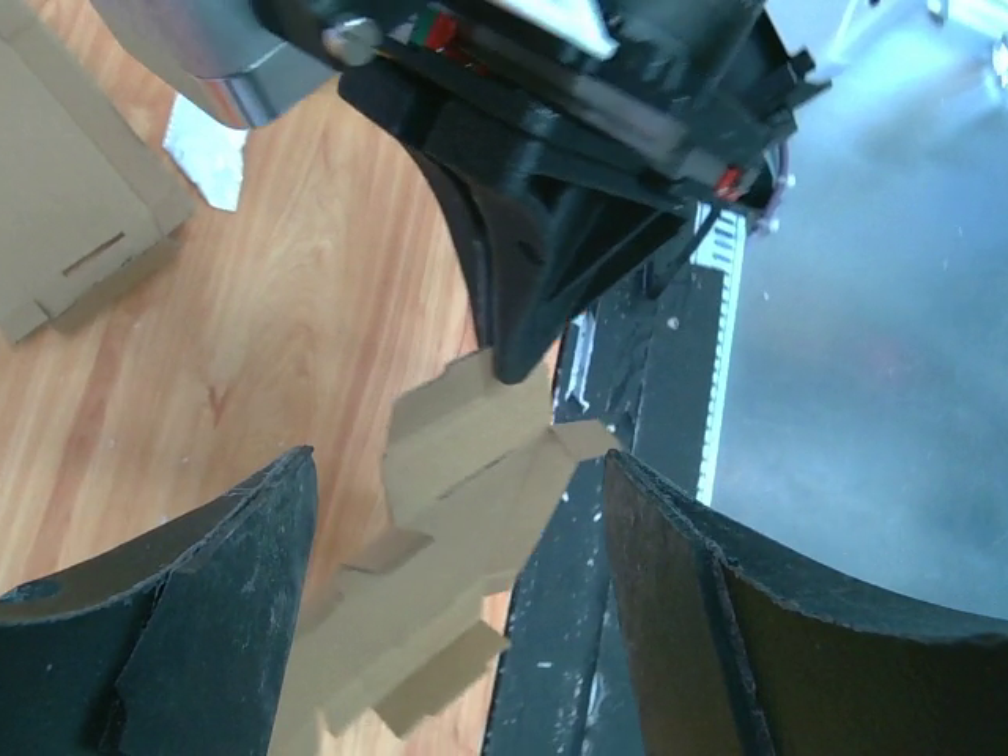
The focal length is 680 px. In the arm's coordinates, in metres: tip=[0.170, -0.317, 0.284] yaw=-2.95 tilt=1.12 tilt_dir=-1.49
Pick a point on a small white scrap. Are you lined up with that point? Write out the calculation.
Small white scrap: at (203, 145)
Spot straight below the gripper: (402, 485)
Offset right in the picture ≈ -0.101 m
Offset up in the picture ≈ 0.215 m
Picture right, in the arm's axes = (cos(yaw), sin(yaw)) = (cos(-2.95), sin(-2.95)) = (-0.982, -0.190)
Picture up, in the arm's axes = (-sin(yaw), cos(yaw)) = (0.190, -0.982)
Move = offset right * picture right + offset up * picture up = -0.101 * (-0.982, -0.190) + 0.215 * (0.190, -0.982) = (0.140, -0.192) m
Goal = tip + move = (0.170, -0.317) + (0.140, -0.192) = (0.310, -0.509) m
Length of the move = sqrt(0.140^2 + (-0.192)^2) = 0.238 m
Lined up (within 0.02 m)? 0.238 >= 0.02, so no
